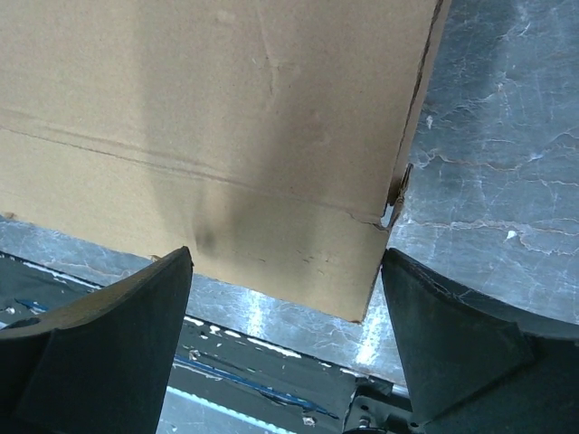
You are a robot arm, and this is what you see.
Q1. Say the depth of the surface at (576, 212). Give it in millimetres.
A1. It's 179 mm away.

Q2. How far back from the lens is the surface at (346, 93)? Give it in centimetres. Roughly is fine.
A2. I'd estimate 10 cm.

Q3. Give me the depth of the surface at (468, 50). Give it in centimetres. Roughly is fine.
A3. The surface at (468, 50) sits about 16 cm away.

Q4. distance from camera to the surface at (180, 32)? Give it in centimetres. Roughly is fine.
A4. Estimated at 11 cm.

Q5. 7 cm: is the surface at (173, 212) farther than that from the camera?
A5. Yes.

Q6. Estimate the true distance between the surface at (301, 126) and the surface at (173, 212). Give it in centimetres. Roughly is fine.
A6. I get 6 cm.

